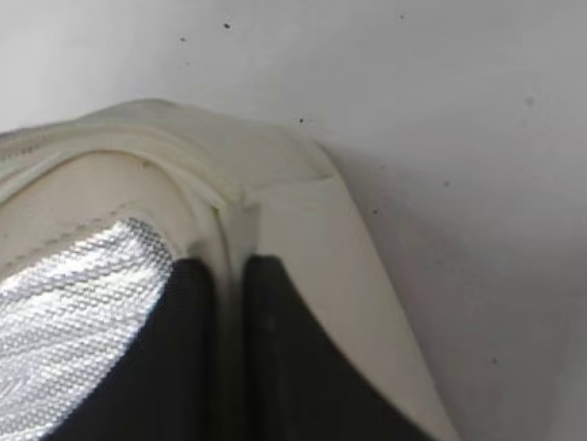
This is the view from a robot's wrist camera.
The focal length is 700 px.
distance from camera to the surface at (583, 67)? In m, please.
approx. 0.231 m
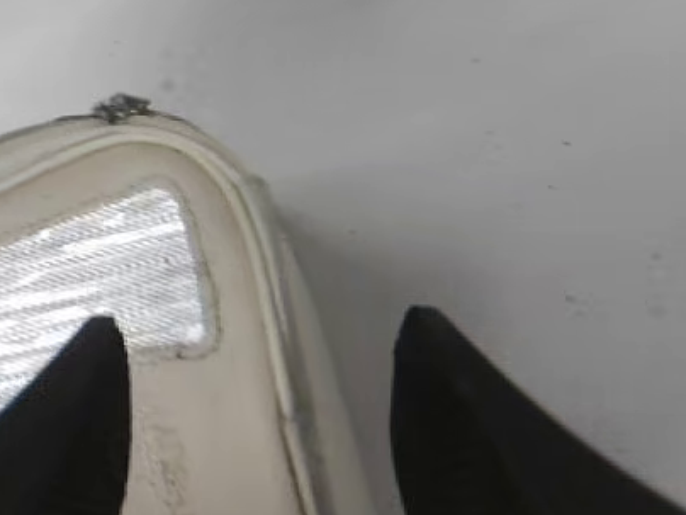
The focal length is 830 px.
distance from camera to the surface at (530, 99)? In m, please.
approx. 0.339 m
